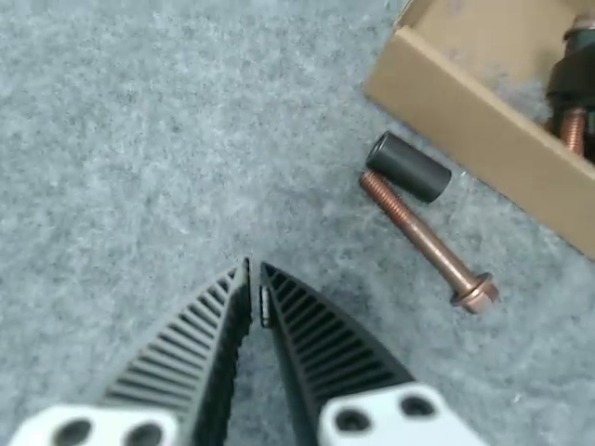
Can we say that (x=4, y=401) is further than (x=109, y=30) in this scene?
No

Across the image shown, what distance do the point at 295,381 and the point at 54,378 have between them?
9.4cm

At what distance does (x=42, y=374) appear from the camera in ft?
0.44

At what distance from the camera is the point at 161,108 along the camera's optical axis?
0.17m

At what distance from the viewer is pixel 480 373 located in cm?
15.8

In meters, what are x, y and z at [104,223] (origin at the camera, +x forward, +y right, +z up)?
(0.155, -0.070, 0.001)

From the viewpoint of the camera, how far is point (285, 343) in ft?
0.31

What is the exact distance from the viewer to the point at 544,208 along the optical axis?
0.18 metres

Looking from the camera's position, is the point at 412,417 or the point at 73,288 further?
the point at 73,288

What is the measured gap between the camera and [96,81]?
6.83 inches

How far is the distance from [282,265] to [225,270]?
0.04 m

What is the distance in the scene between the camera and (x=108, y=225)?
0.15 metres

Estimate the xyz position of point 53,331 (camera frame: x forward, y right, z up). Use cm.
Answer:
(14.0, -8.1, -3.5)

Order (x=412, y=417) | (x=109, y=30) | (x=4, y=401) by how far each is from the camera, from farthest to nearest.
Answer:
(x=109, y=30) > (x=4, y=401) > (x=412, y=417)

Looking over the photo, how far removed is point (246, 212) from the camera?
0.17 meters

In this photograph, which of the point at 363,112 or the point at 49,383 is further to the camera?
the point at 363,112

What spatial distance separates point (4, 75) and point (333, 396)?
0.587 ft

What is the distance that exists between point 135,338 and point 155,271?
0.93 inches

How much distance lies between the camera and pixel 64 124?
16.5cm

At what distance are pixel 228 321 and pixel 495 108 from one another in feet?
0.41

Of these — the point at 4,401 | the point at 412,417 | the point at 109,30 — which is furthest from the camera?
the point at 109,30

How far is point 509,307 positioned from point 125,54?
0.625ft

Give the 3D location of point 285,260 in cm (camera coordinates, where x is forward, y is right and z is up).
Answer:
(16.1, -0.4, -1.3)
